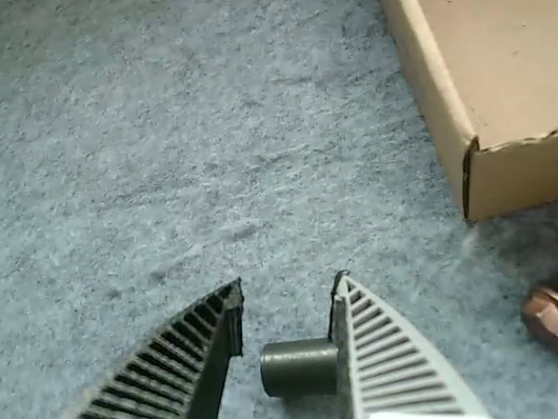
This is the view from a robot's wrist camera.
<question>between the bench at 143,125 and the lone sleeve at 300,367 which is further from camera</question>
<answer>The bench</answer>
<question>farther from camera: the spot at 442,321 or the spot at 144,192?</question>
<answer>The spot at 144,192</answer>
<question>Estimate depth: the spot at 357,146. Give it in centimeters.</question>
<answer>19.6 centimeters</answer>
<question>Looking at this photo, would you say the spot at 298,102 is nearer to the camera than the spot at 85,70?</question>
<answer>Yep</answer>
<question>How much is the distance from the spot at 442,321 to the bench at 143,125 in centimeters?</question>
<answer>17.3 centimeters</answer>
